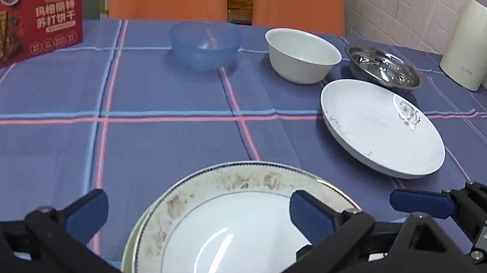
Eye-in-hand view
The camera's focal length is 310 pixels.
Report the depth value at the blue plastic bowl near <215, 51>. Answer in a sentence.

The range from the camera to the blue plastic bowl near <215, 51> is 37.5 cm.

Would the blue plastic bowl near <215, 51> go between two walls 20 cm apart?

yes

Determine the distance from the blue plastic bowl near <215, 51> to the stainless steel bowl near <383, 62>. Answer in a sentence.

A straight line from the blue plastic bowl near <215, 51> to the stainless steel bowl near <383, 62> would be 30.4 cm long.

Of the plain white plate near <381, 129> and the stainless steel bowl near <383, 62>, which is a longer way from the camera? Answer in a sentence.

Between the plain white plate near <381, 129> and the stainless steel bowl near <383, 62>, the greater distance from the camera belongs to the stainless steel bowl.

